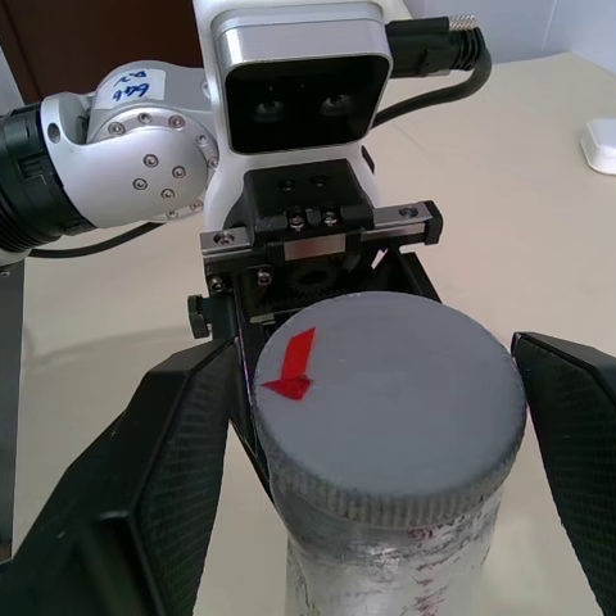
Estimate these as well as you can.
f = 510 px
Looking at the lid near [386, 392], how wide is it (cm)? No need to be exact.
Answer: 5 cm
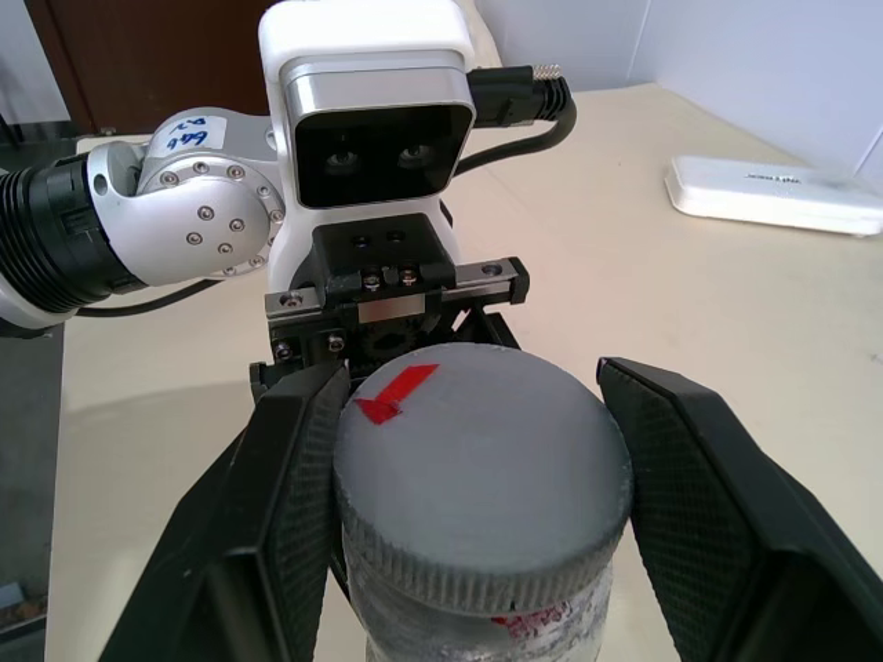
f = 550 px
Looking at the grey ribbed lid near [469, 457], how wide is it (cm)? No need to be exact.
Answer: 4 cm
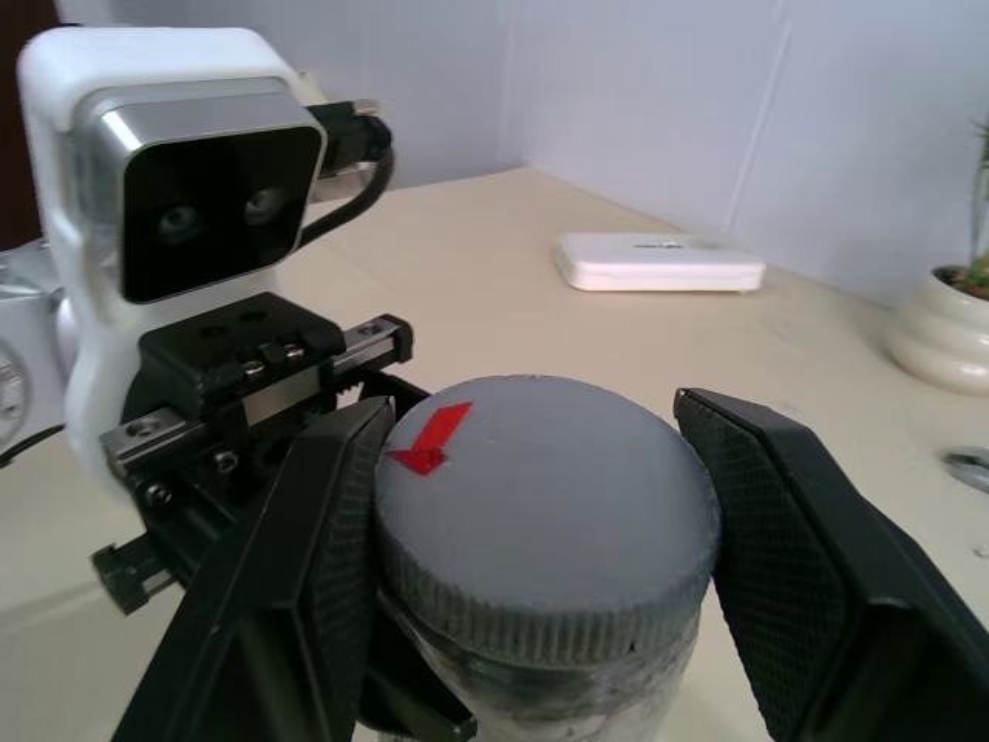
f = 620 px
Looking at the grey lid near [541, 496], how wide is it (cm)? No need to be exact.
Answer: 4 cm
